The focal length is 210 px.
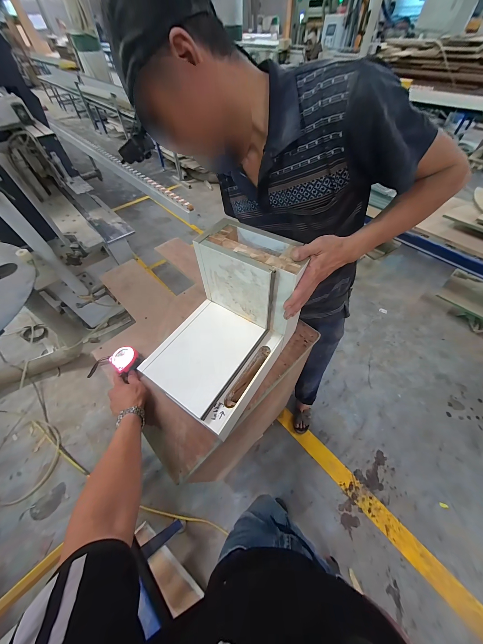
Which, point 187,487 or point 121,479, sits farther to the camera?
point 187,487

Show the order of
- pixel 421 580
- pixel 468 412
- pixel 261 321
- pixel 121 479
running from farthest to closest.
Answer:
pixel 468 412 → pixel 421 580 → pixel 261 321 → pixel 121 479

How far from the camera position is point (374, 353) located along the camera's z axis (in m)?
1.614

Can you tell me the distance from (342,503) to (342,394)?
59.9 cm

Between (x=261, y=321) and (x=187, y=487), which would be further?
(x=187, y=487)

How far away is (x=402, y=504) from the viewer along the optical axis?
3.686 ft

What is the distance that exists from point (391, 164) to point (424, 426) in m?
1.607

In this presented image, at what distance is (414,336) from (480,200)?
3.808 ft

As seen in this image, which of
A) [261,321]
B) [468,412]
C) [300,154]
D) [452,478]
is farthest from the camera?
[468,412]

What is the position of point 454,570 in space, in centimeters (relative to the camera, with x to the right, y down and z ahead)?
(97.6, 113.8, 98.1)

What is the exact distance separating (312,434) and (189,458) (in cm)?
105.9

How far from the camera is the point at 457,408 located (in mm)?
1386

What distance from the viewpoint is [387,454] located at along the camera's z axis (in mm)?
1248

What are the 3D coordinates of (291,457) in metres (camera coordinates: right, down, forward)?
(0.295, 0.800, 1.270)

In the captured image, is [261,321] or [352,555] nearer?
[261,321]

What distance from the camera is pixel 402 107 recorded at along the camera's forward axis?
33.0 centimetres

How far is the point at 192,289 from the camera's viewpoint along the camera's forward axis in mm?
816

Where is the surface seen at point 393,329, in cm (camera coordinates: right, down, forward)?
(128.8, 6.7, 182.2)

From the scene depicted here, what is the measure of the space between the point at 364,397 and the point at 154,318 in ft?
4.589

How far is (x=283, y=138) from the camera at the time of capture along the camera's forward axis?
0.376m

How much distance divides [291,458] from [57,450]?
1464 millimetres

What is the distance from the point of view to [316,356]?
0.863 metres

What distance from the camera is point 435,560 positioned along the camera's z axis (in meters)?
0.987
